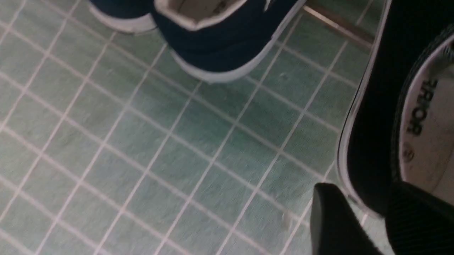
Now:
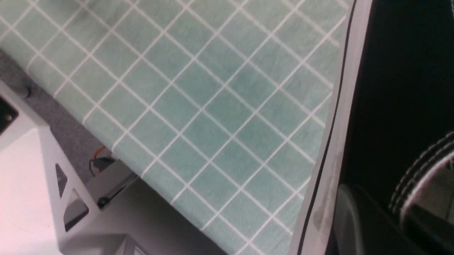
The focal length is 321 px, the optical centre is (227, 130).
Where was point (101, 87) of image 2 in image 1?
out of view
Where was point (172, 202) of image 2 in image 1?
out of view
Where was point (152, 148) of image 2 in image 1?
out of view
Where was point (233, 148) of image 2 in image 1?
out of view
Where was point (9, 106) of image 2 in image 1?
out of view
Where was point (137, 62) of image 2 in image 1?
out of view
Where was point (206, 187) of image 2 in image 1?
out of view
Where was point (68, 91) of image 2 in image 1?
out of view
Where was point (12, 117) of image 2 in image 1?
out of view
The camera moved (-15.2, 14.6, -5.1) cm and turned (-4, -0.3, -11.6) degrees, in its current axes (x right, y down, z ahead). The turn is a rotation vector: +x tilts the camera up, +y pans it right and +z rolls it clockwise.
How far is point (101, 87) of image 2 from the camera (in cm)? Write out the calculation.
In image 1: out of view, so can't triangulate
Depth: about 35.8 cm
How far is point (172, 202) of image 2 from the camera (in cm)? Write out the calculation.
In image 1: out of view, so can't triangulate
Depth: about 35.4 cm
